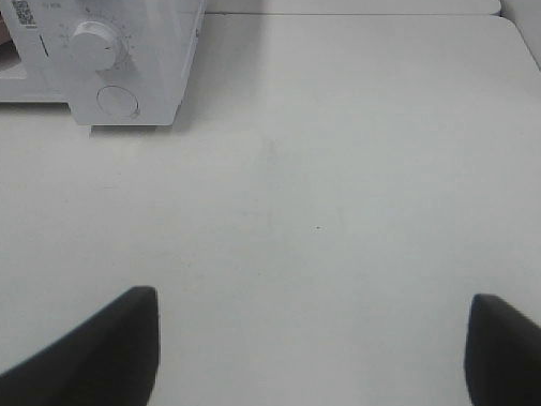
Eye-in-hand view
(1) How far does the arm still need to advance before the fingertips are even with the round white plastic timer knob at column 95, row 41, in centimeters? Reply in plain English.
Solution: Along the tool axis, the round white plastic timer knob at column 95, row 41 sits beyond the tool tip by 34 cm.
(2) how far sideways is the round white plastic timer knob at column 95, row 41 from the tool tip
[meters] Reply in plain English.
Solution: The left/right gap between the gripper fingers and the round white plastic timer knob at column 95, row 41 measures 0.17 m left.
